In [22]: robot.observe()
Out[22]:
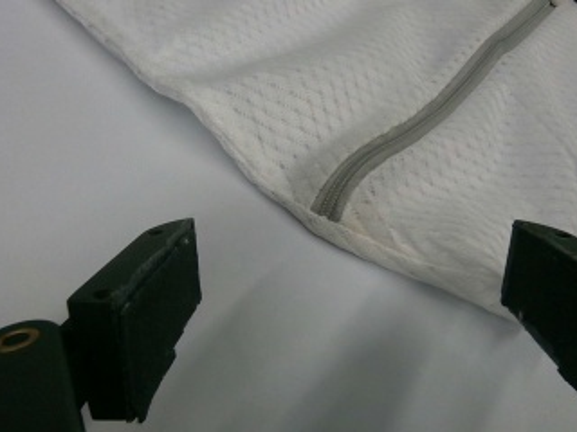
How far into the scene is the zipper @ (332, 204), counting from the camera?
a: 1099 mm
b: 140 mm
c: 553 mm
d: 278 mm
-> b
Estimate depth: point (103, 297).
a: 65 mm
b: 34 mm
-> a
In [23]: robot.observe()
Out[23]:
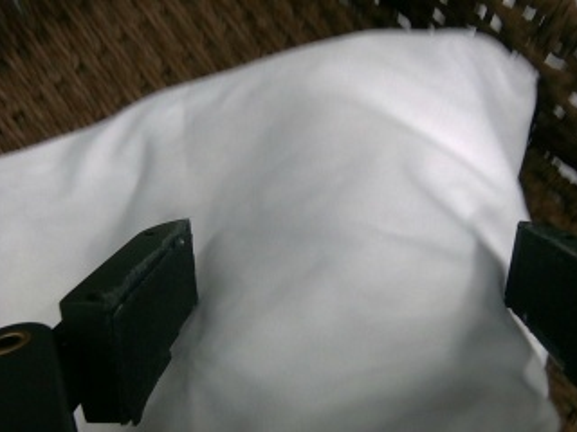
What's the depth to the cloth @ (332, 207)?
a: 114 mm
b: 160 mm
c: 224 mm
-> a
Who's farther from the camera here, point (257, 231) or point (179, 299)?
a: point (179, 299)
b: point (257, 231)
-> b
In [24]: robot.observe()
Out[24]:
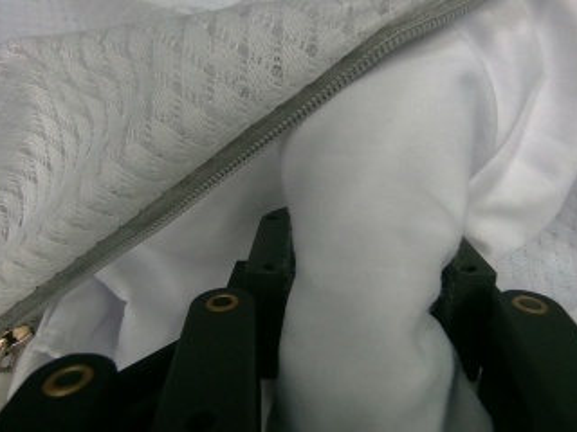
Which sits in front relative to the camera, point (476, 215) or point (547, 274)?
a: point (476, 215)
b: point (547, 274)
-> a
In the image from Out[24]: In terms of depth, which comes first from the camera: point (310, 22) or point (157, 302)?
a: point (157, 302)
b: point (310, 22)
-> b
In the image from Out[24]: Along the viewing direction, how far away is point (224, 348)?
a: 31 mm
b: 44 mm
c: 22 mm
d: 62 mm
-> d
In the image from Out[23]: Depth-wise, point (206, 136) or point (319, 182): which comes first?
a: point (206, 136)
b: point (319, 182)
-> b
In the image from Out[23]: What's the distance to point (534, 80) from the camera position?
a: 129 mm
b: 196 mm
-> a
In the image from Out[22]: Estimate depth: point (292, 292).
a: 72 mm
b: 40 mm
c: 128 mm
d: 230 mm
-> c
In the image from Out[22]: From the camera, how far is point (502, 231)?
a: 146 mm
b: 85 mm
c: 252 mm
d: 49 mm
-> a
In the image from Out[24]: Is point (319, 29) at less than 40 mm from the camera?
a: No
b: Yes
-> a
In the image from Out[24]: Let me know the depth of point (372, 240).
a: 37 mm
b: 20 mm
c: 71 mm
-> c
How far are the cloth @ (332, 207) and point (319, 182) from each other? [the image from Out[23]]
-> 9 mm.
